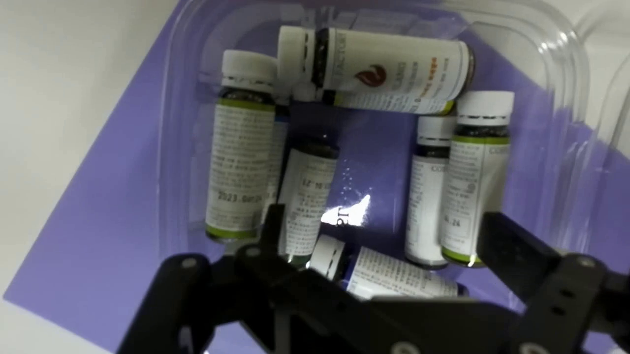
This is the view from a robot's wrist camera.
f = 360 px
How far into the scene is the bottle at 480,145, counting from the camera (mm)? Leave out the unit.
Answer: 156
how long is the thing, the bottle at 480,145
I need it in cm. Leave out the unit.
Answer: 7.7
